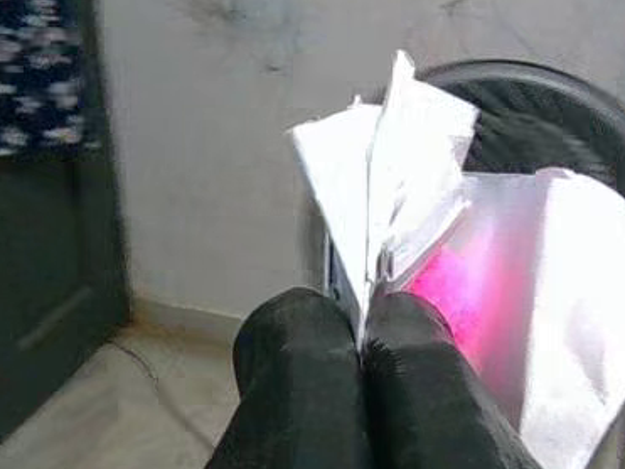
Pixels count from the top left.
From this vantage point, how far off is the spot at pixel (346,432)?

6.2 cm

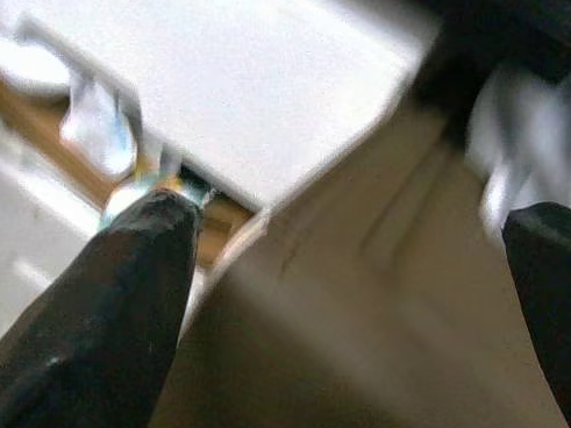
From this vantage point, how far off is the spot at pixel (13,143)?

45.8 cm

